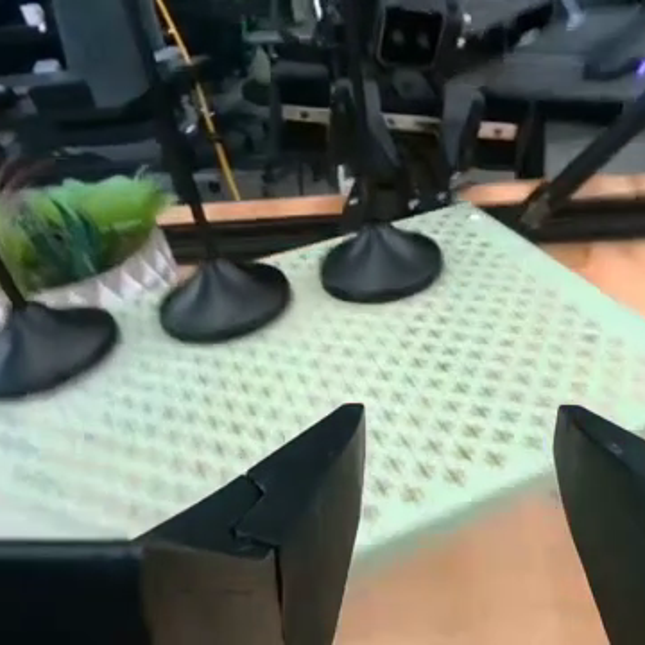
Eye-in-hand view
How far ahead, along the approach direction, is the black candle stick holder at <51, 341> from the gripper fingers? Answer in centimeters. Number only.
15.2
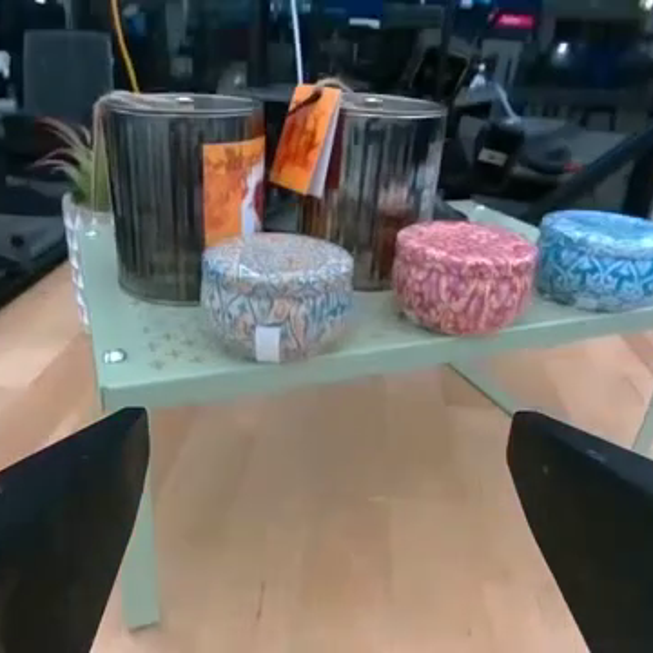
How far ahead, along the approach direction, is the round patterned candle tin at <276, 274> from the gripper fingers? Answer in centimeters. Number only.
11.5
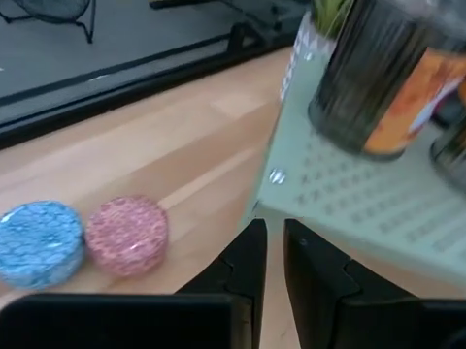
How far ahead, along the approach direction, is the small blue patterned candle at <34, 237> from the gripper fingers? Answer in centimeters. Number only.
9.9
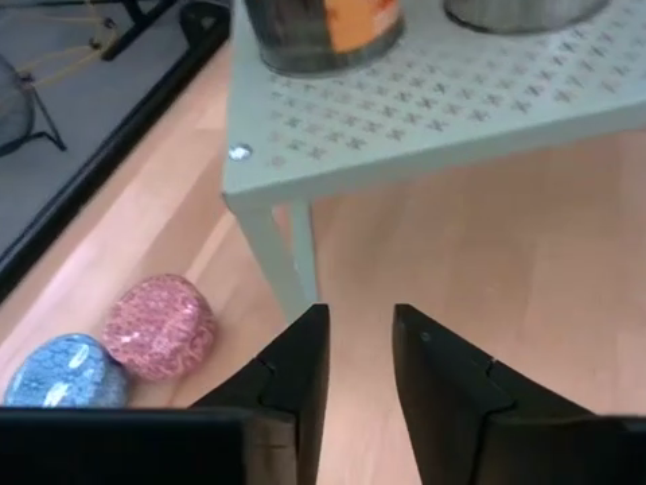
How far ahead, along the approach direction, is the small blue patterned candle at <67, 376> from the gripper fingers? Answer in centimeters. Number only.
11.3
